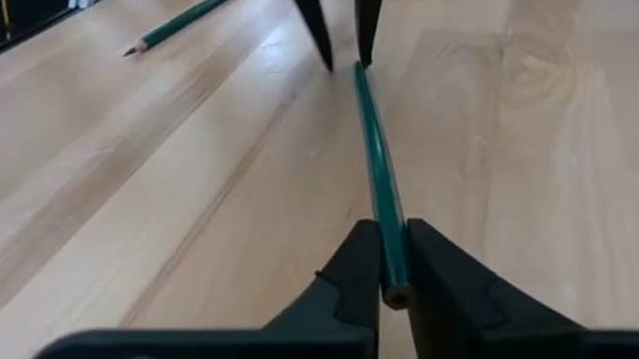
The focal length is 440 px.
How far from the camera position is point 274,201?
16.2cm

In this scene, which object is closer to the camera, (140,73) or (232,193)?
(232,193)

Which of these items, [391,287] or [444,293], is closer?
[444,293]

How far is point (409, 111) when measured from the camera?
0.192 meters

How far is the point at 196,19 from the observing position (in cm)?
30.7

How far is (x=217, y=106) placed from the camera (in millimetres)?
216

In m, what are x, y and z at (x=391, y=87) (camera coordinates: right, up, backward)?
(0.035, 0.044, -0.208)

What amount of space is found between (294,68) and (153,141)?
0.081m

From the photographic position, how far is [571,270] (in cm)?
12.3

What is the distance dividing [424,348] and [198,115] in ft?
0.535

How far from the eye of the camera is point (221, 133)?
19.9cm

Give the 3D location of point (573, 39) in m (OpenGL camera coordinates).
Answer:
(0.134, 0.074, -0.220)

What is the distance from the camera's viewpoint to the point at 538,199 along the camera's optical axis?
0.473 feet

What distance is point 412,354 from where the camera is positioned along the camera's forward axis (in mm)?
114

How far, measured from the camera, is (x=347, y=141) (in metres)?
0.182

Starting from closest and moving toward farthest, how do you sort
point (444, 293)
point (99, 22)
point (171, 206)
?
point (444, 293) → point (171, 206) → point (99, 22)

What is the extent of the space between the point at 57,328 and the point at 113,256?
1.04 inches

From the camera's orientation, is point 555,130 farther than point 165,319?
Yes

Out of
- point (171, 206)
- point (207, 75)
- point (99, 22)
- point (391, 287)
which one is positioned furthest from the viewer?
point (99, 22)

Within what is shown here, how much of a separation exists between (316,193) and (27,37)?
11.18 inches

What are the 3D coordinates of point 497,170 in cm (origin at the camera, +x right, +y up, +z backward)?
(6.6, 0.4, -15.8)

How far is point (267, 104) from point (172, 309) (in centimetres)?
10.9

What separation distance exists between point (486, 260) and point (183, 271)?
9.4 cm
